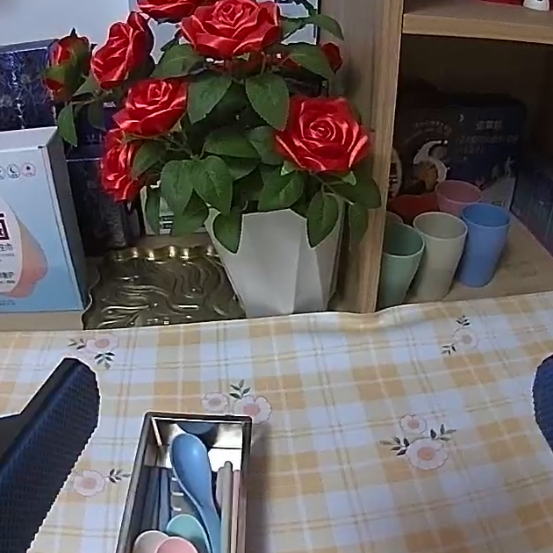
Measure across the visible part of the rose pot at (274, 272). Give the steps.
Real size ≈ 12.8 cm
Edges: (224, 268), (337, 257)
Size in pixels = sqrt((337 - 224)^2 + (268 - 257)^2) = 114 px
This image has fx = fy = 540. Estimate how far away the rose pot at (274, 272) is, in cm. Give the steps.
Depth = focal length * real size / size in pixels = 540 * 12.8 / 114 = 60.6 cm
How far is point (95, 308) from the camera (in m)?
0.664
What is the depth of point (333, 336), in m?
0.593
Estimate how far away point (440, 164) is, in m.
0.783
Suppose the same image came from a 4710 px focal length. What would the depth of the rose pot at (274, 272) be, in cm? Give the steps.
Depth = focal length * real size / size in pixels = 4710 * 12.8 / 114 = 528.8 cm
